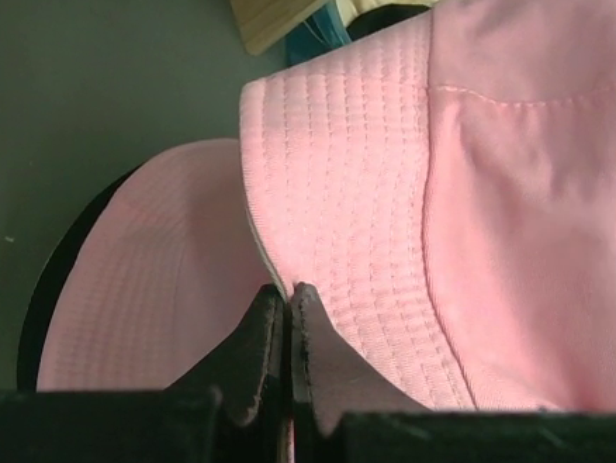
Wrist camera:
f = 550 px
[request] what depth is the spot at pixel [321, 358] at
In mm, please. Roughly is fine.
[reply] Roughly 94mm
[request] What's the distance to the spot at pixel [526, 276] from the camera position? In mm, please. Roughly is fine.
[reply] Roughly 202mm
[request] In terms of distance to the camera, which is greater: the spot at pixel [239, 369] or the spot at pixel [263, 183]?
[reply] The spot at pixel [263, 183]
[request] The spot at pixel [163, 113] is further than the spot at pixel [293, 120] by how much? In mm, please. Roughly is fine.
[reply] Roughly 238mm
[request] What's the camera's distance to the spot at pixel [281, 130]? In mm, please. Roughly is fine.
[reply] Roughly 160mm
[request] What's the straight distance from the spot at pixel [239, 369] over to the spot at pixel [321, 358]? In mm, please. Roughly is fine.
[reply] Roughly 14mm
